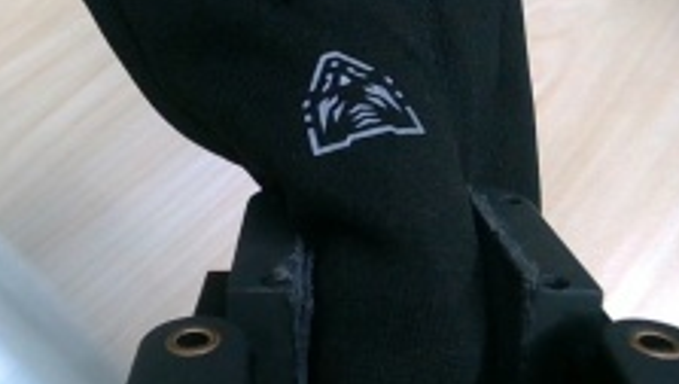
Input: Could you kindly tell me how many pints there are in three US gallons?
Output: There are 24 US pints in three US gallons.
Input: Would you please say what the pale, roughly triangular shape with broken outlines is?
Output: It is a logo or emblem printed on dark fabric.
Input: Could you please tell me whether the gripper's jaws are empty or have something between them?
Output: Something is between them.
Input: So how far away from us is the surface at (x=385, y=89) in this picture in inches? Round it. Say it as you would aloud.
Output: Three inches
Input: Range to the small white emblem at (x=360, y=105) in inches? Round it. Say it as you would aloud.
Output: Three inches
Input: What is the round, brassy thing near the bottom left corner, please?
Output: It is a metal ring around a hole in a black part of the gripper.
